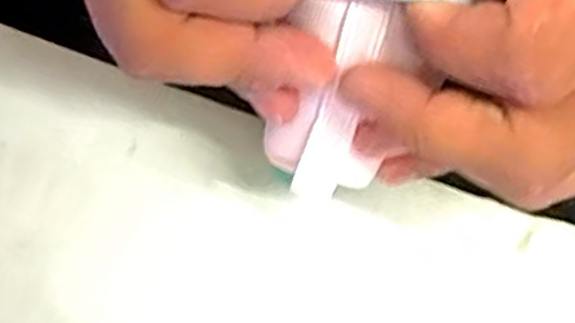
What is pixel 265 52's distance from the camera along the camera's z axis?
0.216m

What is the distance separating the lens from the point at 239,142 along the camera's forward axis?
304mm

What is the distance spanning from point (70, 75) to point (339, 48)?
125mm

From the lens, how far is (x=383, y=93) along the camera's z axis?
0.215 m

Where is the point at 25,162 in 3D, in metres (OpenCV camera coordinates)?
(-0.098, 0.000, 0.286)

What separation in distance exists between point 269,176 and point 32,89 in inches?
3.85

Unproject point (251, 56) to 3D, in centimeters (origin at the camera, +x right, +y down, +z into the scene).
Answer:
(-1.0, -2.9, 21.4)

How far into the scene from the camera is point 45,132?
0.955ft

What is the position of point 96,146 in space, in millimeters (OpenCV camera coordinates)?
(-72, -6, 292)

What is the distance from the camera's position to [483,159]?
20.4 centimetres

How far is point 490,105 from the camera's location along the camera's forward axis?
20.6 cm

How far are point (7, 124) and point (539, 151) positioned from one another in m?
0.190

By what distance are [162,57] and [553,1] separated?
9.4 cm

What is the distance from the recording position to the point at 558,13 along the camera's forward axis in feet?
0.609

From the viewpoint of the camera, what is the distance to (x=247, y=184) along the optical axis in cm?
29.7

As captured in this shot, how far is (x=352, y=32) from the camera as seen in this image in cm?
22.6

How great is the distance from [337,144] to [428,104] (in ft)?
0.126
